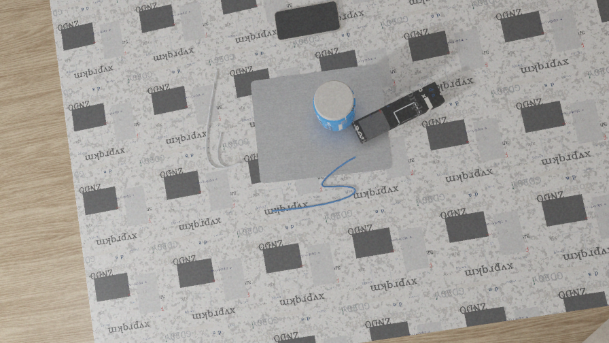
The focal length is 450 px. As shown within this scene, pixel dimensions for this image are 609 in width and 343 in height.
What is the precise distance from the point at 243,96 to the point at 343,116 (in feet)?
0.883

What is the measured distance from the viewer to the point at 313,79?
0.988 m

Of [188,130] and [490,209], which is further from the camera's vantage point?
[188,130]

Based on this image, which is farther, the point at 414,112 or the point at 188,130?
the point at 188,130

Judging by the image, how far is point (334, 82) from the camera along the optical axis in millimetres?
856

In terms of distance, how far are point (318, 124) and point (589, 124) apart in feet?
1.836

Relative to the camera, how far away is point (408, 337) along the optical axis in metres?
1.530

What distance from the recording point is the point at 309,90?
3.241 feet

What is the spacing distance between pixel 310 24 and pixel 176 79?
1.085 ft

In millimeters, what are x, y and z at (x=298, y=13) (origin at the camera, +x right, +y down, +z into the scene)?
(-13, -352, 996)

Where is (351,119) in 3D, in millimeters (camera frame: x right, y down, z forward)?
(98, -108, 927)

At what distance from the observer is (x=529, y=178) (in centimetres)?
92.5

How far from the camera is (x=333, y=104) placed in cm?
85.3

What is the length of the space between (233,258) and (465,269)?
49.4 cm

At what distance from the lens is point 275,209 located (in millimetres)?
974

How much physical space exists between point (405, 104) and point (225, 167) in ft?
1.345

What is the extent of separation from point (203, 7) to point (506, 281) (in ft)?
2.927

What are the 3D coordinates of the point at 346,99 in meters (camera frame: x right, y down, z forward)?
(0.081, -0.137, 0.851)

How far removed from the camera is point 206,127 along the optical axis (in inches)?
39.54

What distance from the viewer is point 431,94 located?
91.9 cm

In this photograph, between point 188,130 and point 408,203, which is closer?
point 408,203
